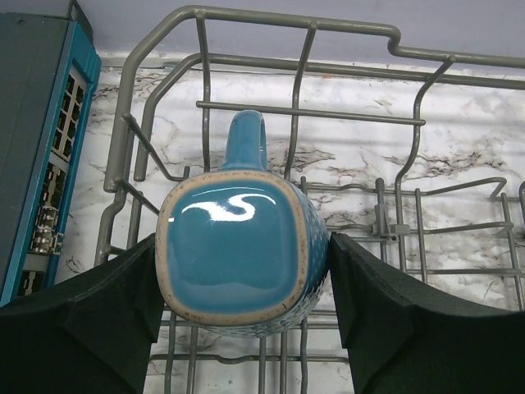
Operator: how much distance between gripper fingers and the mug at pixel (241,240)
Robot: Around 4.7 centimeters to the mug at pixel (241,240).
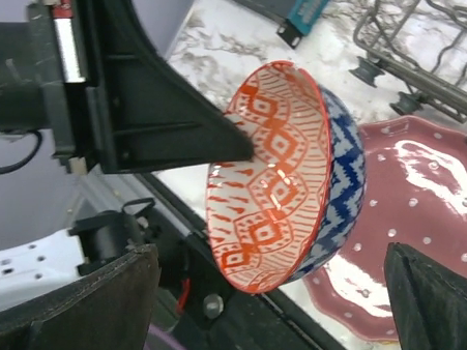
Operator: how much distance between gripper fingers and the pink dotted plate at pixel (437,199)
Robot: Around 24.0 centimeters to the pink dotted plate at pixel (437,199).
